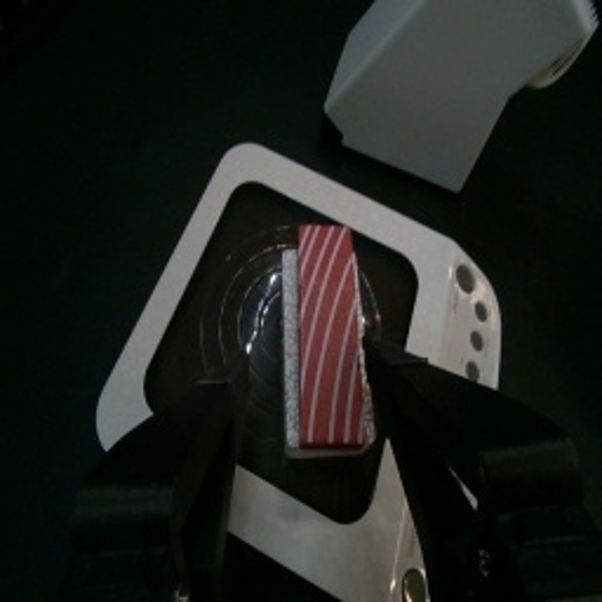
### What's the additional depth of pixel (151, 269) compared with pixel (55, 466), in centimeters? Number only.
3.0

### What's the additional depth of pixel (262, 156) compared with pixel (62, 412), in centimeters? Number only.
4.0

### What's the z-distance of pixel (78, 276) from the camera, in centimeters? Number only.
17.4

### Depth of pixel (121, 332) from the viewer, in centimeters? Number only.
16.6

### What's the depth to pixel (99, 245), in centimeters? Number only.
17.9

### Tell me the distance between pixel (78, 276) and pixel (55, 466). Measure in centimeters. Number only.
6.5

